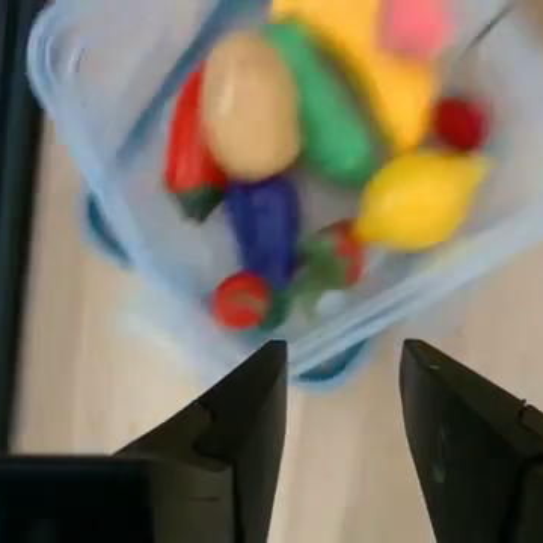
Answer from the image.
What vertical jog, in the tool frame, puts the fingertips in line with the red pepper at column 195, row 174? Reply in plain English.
In the gripper's frame, the vertical correction needed to align with the red pepper at column 195, row 174 is 2.4 cm up.
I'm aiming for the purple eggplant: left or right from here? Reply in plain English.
To bring the tool in line with the purple eggplant, nudge it left.
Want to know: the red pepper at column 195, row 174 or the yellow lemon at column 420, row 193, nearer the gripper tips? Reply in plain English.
If you compare the red pepper at column 195, row 174 and the yellow lemon at column 420, row 193, the one nearest the gripper jaws is the yellow lemon.
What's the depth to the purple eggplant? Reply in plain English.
The picture puts the purple eggplant at a depth of 20.8 cm.
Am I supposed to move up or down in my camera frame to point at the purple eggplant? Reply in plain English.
From the wrist cam's viewpoint, getting the tool on the purple eggplant means going up.
